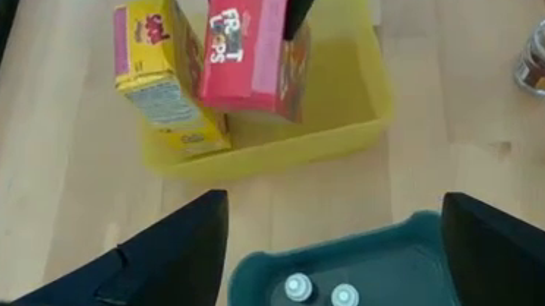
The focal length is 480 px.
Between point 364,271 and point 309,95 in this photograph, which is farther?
point 309,95

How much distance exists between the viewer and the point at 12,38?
493 mm

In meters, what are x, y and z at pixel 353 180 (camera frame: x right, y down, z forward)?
(0.065, 0.022, 0.375)

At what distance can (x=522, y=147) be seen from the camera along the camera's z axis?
359mm

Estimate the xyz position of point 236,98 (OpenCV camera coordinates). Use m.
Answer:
(-0.018, -0.027, 0.239)

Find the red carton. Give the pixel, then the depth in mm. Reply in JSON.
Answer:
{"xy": [249, 46], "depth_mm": 241}

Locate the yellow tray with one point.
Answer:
[352,125]

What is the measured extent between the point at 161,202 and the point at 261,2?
0.215 meters

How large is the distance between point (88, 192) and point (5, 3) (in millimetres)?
236

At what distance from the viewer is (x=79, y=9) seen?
1.608 ft

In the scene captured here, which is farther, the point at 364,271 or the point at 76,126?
the point at 76,126

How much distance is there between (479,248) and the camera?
0.288ft

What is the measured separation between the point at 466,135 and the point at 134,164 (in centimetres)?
27.9

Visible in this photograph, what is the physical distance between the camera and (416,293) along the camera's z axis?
1.103 feet

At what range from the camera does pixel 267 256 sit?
12.61 inches

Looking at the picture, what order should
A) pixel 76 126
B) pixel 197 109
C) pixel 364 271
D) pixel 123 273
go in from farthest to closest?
pixel 76 126 → pixel 364 271 → pixel 197 109 → pixel 123 273

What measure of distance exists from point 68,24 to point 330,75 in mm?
279

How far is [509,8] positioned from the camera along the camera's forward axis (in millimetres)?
400

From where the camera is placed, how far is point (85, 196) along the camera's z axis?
0.415 meters
